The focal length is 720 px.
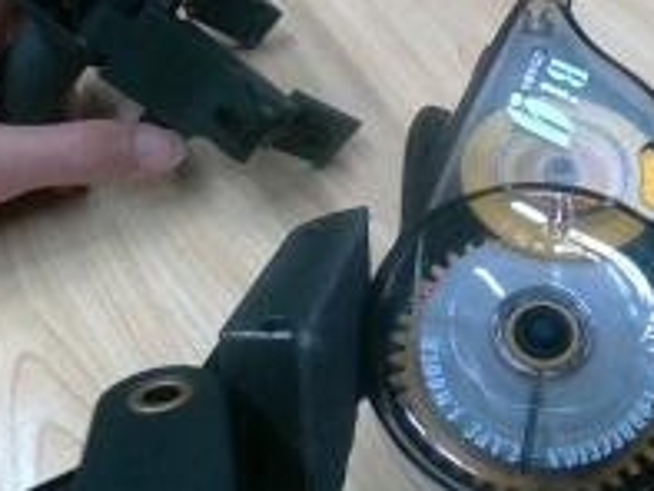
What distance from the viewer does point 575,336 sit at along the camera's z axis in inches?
3.26

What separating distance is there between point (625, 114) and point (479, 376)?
0.04 m

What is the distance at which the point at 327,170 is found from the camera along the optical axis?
0.31m

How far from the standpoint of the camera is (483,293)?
87 millimetres

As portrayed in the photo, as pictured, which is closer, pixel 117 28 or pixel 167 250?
pixel 117 28

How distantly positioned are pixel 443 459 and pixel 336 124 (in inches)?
8.63

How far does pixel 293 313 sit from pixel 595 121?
0.171 feet

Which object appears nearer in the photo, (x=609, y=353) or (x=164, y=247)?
(x=609, y=353)

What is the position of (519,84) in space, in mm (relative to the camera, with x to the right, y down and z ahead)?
(28, -24, 102)

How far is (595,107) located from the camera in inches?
3.87

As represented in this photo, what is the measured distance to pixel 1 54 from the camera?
271mm

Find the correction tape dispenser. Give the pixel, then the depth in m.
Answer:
(549, 336), 0.084 m

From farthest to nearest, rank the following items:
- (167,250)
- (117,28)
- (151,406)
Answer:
(167,250) > (117,28) > (151,406)

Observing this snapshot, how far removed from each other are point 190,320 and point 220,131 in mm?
67

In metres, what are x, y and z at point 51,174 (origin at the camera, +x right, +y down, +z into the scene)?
(-0.090, -0.024, 0.263)

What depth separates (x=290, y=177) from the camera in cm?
31.0

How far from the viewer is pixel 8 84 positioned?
0.892 ft

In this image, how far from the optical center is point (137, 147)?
27.1cm
